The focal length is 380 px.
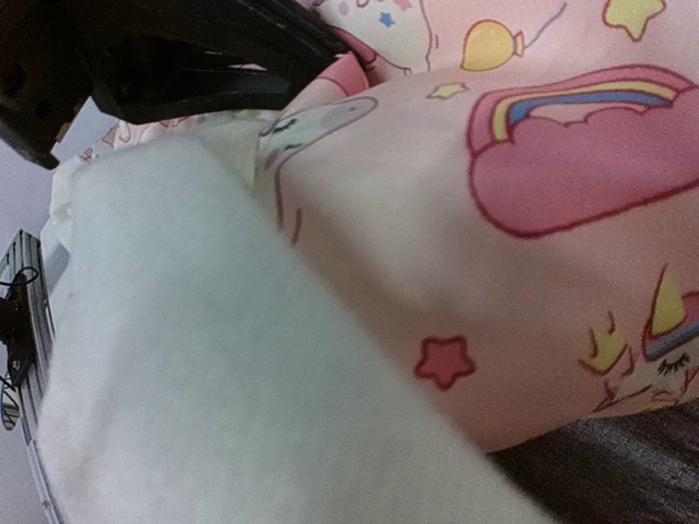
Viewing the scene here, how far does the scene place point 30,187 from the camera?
48.0 centimetres

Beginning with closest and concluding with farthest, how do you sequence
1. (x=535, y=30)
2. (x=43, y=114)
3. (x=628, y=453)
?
(x=535, y=30)
(x=43, y=114)
(x=628, y=453)

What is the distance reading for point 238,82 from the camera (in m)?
0.10

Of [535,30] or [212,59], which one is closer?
[535,30]

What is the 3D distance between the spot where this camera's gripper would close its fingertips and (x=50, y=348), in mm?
477

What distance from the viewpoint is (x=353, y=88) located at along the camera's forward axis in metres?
0.08

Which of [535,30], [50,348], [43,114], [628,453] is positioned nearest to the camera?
[535,30]

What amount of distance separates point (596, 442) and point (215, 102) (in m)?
0.18

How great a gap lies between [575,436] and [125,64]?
0.20 metres

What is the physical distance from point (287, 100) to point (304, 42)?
19 millimetres

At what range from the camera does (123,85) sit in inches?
3.64

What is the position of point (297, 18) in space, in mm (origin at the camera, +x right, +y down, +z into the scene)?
(-11, -61, 79)

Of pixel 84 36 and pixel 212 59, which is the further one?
pixel 212 59

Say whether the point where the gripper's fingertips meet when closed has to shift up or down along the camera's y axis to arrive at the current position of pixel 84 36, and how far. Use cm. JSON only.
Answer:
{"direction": "up", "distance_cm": 10.8}

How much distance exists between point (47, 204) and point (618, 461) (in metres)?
0.77

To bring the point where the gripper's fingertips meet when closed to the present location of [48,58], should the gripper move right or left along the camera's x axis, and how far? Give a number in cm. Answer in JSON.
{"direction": "left", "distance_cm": 7.4}

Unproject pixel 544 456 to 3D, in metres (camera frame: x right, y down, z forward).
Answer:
(0.079, 0.076, 0.119)

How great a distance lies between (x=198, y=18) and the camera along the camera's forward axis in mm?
69

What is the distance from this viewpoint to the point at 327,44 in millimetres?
85

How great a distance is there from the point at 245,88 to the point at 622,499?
0.642 ft

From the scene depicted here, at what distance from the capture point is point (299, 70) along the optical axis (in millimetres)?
86

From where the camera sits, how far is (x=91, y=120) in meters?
0.50

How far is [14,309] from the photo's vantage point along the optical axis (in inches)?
15.95

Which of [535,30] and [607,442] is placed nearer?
[535,30]

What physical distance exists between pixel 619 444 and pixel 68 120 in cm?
22.9

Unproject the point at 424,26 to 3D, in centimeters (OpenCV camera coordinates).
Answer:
(1.9, -5.4, 7.3)

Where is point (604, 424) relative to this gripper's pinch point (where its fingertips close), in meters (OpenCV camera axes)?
(0.104, 0.011, 0.020)
